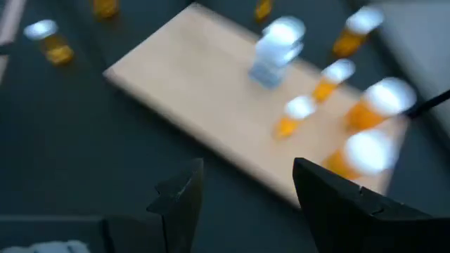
[request] If you push the white cap located at (339, 70) toward the centre of the photo, on which side of it are you, right or left?
[reply] right
[request] Scanning this photo from top to bottom, which do you reach first, the white cap located at (339, 70) or the small amber bottle located at (41, 31)?
[reply] the small amber bottle
[request] If the white cap located at (339, 70) gets towed away from the middle of the image, which side goes first, right or left?
[reply] right
[request] Which border of the frame, left or right, lies furthest from the small amber bottle located at (41, 31)?
[reply] right
